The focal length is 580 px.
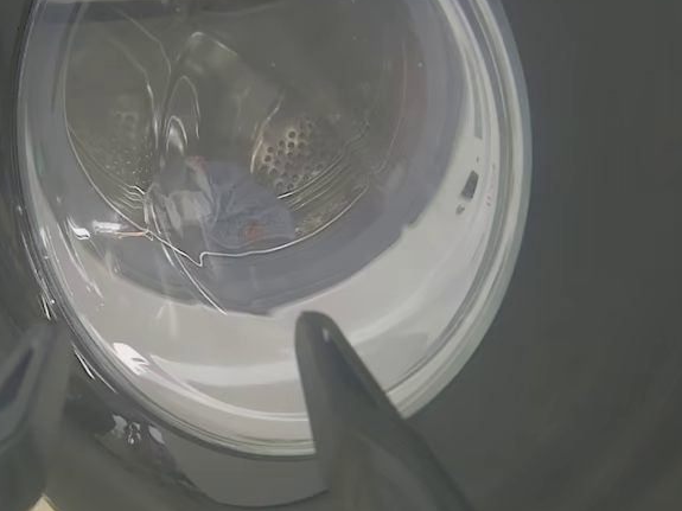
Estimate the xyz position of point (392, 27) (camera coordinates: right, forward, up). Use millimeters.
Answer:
(35, 435, 162)

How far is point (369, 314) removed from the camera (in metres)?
0.52

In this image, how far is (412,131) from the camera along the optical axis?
18.61 inches

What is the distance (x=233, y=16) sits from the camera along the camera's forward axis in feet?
1.35

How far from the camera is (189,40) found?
412mm

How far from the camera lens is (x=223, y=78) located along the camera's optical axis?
431mm

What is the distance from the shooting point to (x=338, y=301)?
516 millimetres

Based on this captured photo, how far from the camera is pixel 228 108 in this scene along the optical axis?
0.44m

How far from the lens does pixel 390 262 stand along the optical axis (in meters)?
0.52

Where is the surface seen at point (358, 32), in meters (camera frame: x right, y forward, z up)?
(0.012, 0.434, 0.160)

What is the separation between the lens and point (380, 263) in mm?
519
